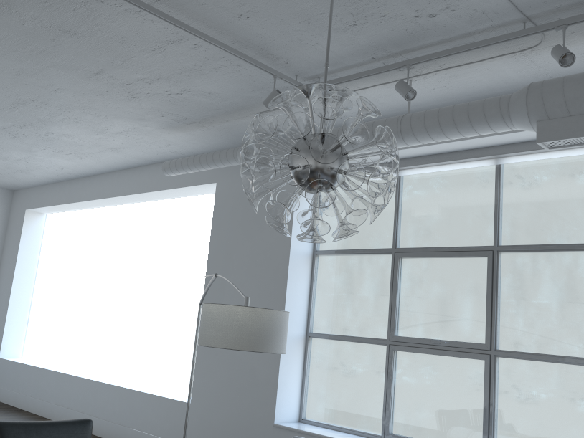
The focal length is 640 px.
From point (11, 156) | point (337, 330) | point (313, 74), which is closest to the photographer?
point (313, 74)

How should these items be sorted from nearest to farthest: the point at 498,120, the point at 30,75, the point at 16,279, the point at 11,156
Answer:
1. the point at 498,120
2. the point at 30,75
3. the point at 11,156
4. the point at 16,279

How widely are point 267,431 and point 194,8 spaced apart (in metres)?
3.66

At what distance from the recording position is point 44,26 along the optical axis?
13.8 ft

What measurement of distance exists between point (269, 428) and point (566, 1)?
4082mm

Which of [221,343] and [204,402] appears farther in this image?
[204,402]

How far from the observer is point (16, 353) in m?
9.66

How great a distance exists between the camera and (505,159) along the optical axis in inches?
195

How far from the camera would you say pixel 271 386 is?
18.7 feet

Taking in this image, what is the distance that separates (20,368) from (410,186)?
38.5 feet

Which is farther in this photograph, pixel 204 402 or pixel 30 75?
pixel 204 402

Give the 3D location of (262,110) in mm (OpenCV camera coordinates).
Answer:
(-251, -940, 5453)

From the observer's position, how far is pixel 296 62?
444cm

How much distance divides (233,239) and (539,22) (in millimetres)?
3679

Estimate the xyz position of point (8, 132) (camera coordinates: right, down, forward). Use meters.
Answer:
(-3.12, -0.95, 6.87)

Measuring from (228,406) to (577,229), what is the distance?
16.6m

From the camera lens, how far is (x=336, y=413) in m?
14.8

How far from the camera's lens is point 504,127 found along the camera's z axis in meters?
3.98

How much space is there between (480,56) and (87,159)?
17.1ft

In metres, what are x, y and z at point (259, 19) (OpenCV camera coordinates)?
(-0.20, -1.22, 3.86)

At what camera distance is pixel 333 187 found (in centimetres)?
197

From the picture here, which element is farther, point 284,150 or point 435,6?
point 435,6

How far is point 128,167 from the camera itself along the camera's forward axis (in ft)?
26.1
